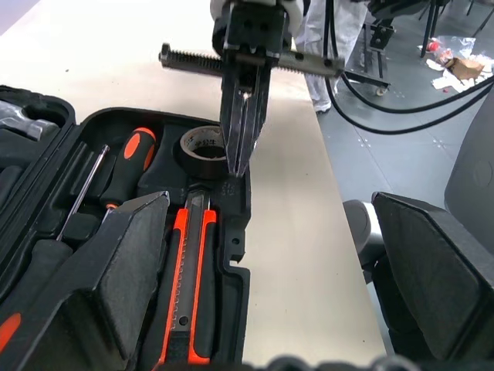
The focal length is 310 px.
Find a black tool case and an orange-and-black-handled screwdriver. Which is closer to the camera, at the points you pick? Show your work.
Black tool case: pixel (85, 311), depth ≈ 5.8 cm
Orange-and-black-handled screwdriver: pixel (134, 158), depth ≈ 23.5 cm
Depths: 5.8 < 23.5
Answer: black tool case
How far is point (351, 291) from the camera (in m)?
0.22
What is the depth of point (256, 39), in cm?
17.9
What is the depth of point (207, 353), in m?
0.16
